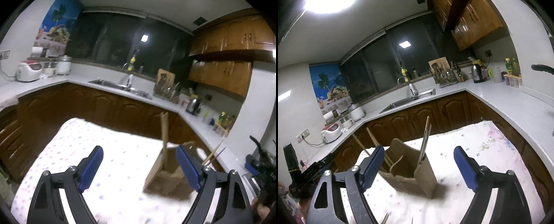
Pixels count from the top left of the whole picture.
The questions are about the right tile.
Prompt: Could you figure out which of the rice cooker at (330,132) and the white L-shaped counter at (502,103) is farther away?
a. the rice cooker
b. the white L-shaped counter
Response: a

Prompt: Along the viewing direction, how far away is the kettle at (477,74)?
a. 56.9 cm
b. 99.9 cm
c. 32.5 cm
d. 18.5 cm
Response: b

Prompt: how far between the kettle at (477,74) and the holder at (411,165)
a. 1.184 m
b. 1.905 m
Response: a

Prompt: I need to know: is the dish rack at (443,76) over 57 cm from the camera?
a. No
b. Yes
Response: b

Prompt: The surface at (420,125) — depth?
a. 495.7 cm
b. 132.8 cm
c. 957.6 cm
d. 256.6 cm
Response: b

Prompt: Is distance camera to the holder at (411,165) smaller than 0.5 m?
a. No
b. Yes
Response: b

